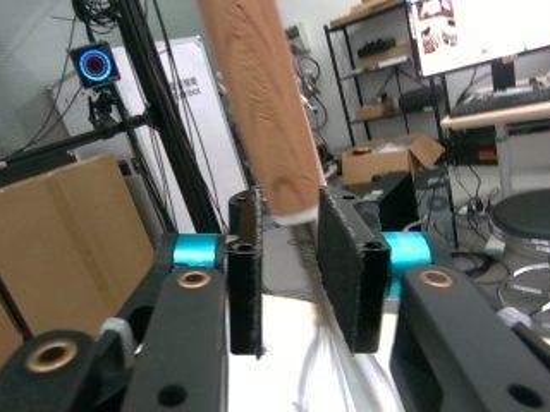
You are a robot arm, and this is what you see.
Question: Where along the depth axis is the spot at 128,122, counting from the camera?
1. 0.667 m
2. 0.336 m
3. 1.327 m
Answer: 3

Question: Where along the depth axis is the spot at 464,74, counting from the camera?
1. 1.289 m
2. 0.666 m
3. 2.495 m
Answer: 3

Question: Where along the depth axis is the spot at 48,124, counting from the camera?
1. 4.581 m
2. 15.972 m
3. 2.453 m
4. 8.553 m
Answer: 3

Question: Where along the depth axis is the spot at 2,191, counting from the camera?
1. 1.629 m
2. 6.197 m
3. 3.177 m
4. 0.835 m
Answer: 1

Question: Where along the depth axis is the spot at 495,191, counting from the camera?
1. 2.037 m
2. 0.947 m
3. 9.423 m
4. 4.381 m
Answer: 1

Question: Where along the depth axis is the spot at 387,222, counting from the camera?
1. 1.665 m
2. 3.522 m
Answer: 1

